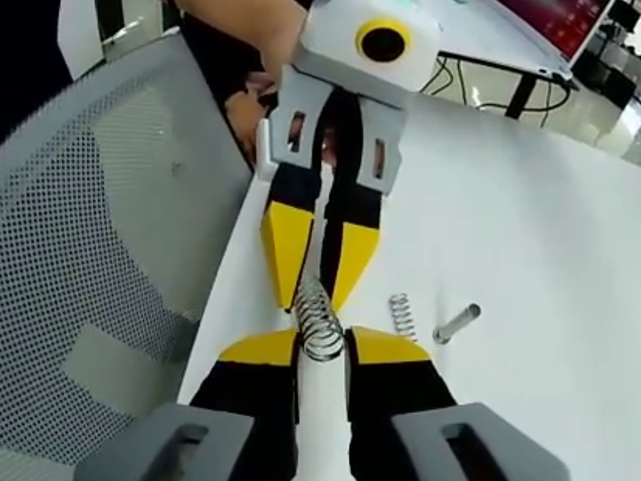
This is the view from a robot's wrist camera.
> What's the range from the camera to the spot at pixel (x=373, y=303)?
It's about 0.282 m away.
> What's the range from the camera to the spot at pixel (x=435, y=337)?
It's about 0.267 m away.
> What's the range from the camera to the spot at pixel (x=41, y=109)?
It's about 0.138 m away.
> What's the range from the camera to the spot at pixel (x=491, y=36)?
It's about 0.374 m away.
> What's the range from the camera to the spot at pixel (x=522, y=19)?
It's about 0.405 m away.
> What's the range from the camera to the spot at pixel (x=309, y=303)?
It's about 0.142 m away.
